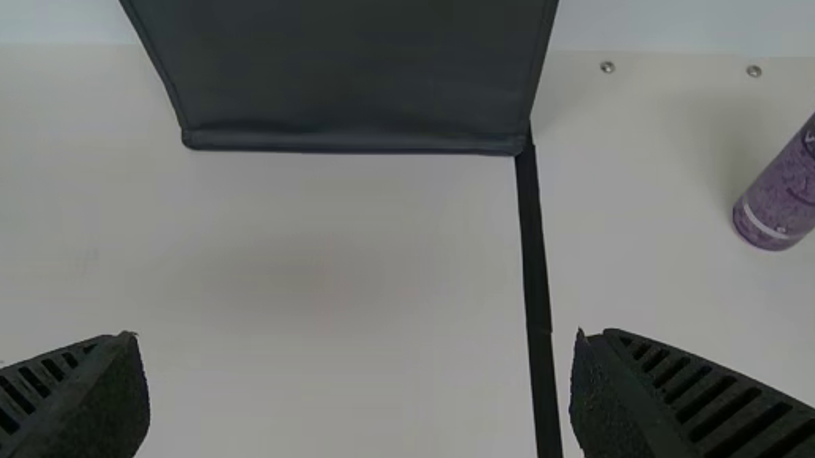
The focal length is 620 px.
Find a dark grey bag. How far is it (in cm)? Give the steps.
Pixel: (292, 40)
Endpoints: (142, 42), (547, 42)
Size in pixels = 547 - 142 = 405 px
Physical size ≈ 29.2 cm
Distance = focal length · physical size / size in pixels = 620 · 29.2 / 405 = 44.7 cm
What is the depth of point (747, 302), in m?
0.483
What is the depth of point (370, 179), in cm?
52.7
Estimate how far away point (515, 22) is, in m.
0.427
